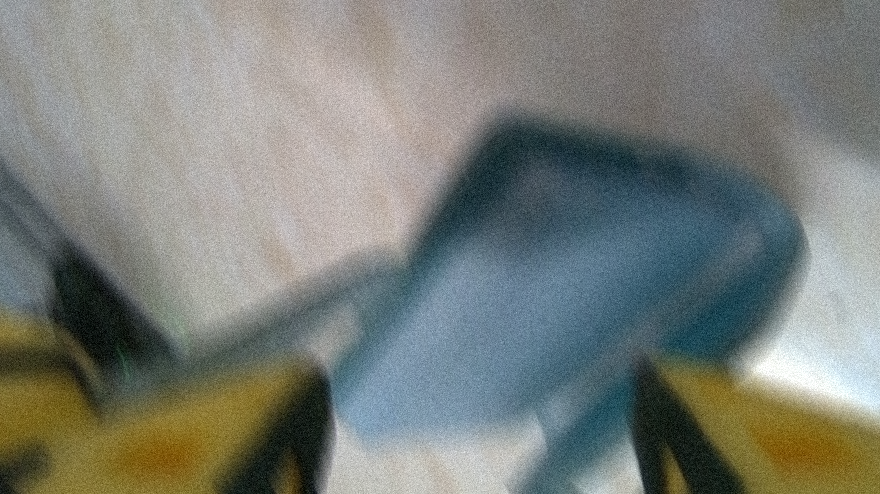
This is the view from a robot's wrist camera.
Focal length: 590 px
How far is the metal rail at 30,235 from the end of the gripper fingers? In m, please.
0.435
